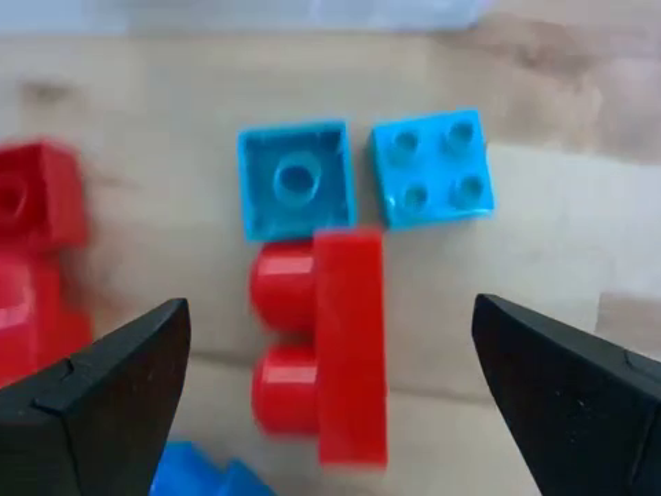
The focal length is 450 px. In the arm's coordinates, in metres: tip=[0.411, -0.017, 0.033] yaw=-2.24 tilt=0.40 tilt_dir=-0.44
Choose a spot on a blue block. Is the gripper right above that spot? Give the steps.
Blue block: at (294, 157)
Where the gripper would land: (343, 319)
Gap right in the image ≈ -0.015 m
Gap up in the image ≈ 0.046 m
Image right, in the arm's axes = (cos(yaw), sin(yaw)) = (cos(-2.24), sin(-2.24)) = (-0.620, -0.784)
Image up, in the arm's axes = (-sin(yaw), cos(yaw)) = (0.784, -0.620)
Move = gap right · image right + gap up · image up = -0.015 · (-0.620, -0.784) + 0.046 · (0.784, -0.620) = (0.045, -0.017) m
Goal = tip + move = (0.411, -0.017) + (0.045, -0.017) = (0.456, -0.034) m
Distance to move = √(0.045² + (-0.017)²) = 0.048 m
Lined up (within 0.02 m)? 0.048 ≥ 0.02, so no
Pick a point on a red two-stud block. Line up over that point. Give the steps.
Red two-stud block: at (316, 280)
Where the gripper would land: (343, 319)
Gap right in the image ≈ -0.007 m
Gap up in the image ≈ 0.010 m
Image right, in the arm's axes = (cos(yaw), sin(yaw)) = (cos(-2.24), sin(-2.24)) = (-0.620, -0.784)
Image up, in the arm's axes = (-sin(yaw), cos(yaw)) = (0.784, -0.620)
Move = gap right · image right + gap up · image up = -0.007 · (-0.620, -0.784) + 0.010 · (0.784, -0.620) = (0.012, -0.001) m
Goal = tip + move = (0.411, -0.017) + (0.012, -0.001) = (0.423, -0.018) m
Distance to move = √(0.012² + (-0.001)²) = 0.012 m
Already lined up (within 0.02 m)? 0.012 < 0.02, so yes
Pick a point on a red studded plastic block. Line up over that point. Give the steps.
Red studded plastic block: at (15, 183)
Where the gripper would land: (343, 319)
Gap right in the image ≈ -0.098 m
Gap up in the image ≈ 0.038 m
Image right, in the arm's axes = (cos(yaw), sin(yaw)) = (cos(-2.24), sin(-2.24)) = (-0.620, -0.784)
Image up, in the arm's axes = (-sin(yaw), cos(yaw)) = (0.784, -0.620)
Move = gap right · image right + gap up · image up = -0.098 · (-0.620, -0.784) + 0.038 · (0.784, -0.620) = (0.091, 0.053) m
Goal = tip + move = (0.411, -0.017) + (0.091, 0.053) = (0.502, 0.036) m
Distance to move = √(0.091² + 0.053²) = 0.105 m
Already lined up (within 0.02 m)? 0.105 ≥ 0.02, so no
